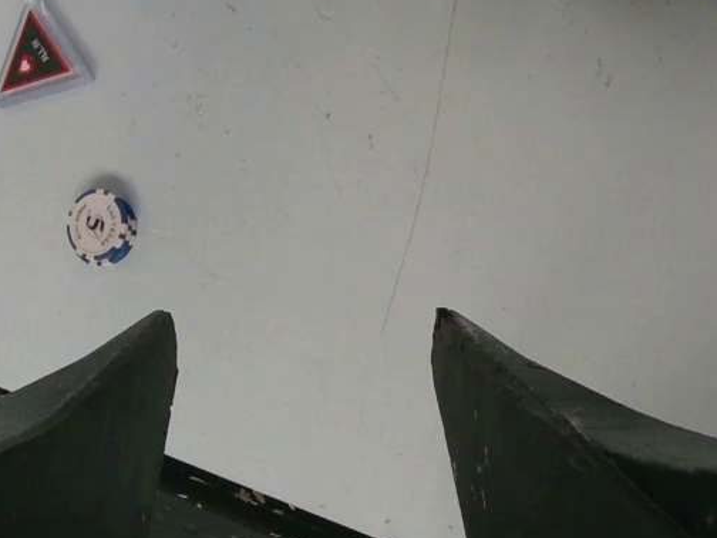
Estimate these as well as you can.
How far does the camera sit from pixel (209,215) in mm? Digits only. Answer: 322
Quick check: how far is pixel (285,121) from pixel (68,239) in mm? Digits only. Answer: 143
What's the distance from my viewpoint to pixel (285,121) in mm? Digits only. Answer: 313
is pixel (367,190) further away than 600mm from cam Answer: No
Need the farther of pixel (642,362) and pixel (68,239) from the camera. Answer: pixel (68,239)
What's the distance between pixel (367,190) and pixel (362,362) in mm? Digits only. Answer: 84
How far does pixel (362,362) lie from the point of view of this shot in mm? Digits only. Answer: 299
